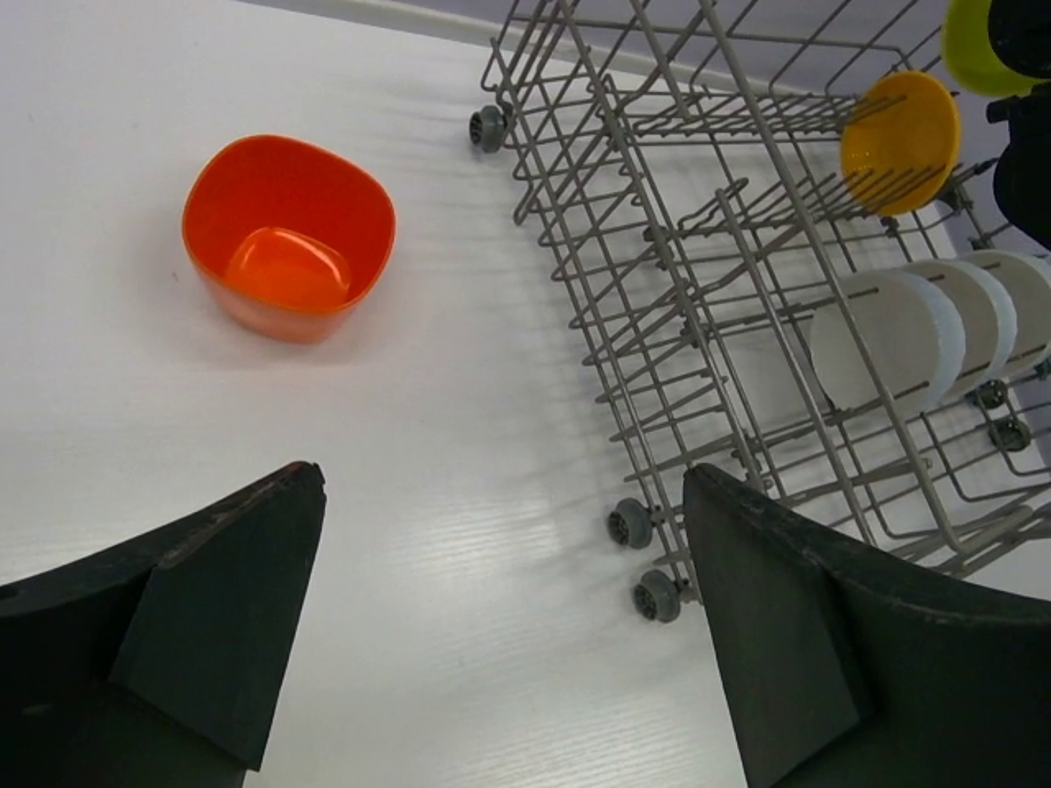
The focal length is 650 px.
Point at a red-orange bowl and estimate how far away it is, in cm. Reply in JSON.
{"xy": [289, 225], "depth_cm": 43.2}
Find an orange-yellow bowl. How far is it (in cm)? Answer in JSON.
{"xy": [895, 140], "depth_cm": 59.8}
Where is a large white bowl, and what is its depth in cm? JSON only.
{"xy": [1020, 271], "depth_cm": 53.4}
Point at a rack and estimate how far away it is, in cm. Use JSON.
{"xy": [702, 220], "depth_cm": 54.7}
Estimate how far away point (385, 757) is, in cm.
36.0
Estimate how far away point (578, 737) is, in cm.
40.4
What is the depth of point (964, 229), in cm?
67.5
